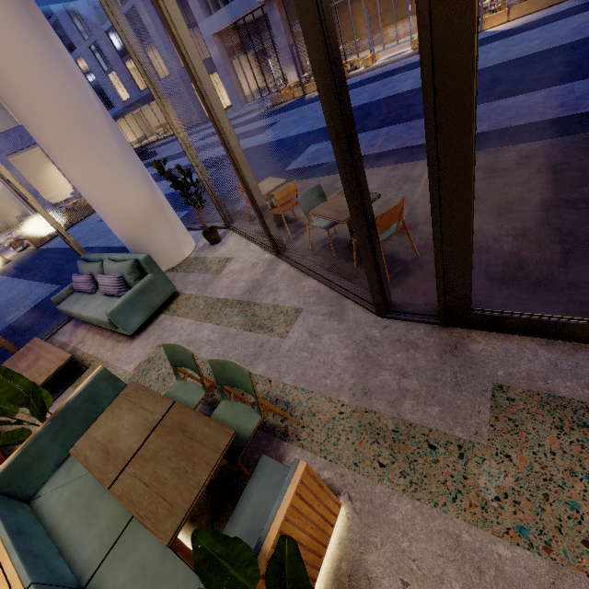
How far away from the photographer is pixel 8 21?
3758 millimetres

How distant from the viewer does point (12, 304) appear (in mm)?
9375

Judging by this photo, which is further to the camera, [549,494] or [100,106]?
[100,106]

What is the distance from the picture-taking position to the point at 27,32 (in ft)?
12.8

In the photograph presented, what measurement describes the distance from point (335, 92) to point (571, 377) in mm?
2561

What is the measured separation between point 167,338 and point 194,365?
198 centimetres

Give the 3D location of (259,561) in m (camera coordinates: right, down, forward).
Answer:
(-0.16, 1.20, 1.32)

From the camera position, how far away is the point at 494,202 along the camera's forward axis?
12.8 ft

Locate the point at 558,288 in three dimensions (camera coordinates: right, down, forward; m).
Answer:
(2.39, -0.05, 2.67)

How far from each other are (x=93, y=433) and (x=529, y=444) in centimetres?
314

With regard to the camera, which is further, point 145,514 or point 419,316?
point 419,316

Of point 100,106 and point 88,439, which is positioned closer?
point 88,439

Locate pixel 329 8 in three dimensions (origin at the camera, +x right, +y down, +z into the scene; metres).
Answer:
(0.20, -1.63, 1.68)

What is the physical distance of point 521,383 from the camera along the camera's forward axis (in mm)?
2209

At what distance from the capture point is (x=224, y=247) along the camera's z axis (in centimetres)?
588

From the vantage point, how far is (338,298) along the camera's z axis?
142 inches

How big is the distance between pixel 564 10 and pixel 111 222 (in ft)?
62.0

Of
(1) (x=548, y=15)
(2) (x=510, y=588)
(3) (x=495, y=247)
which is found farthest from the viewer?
(1) (x=548, y=15)

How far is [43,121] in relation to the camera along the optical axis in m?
4.30

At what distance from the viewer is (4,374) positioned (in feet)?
8.12

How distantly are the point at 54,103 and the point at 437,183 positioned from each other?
5.36 metres

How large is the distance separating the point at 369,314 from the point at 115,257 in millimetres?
4361

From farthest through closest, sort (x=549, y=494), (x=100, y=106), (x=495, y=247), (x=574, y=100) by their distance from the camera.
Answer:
(x=574, y=100)
(x=100, y=106)
(x=495, y=247)
(x=549, y=494)
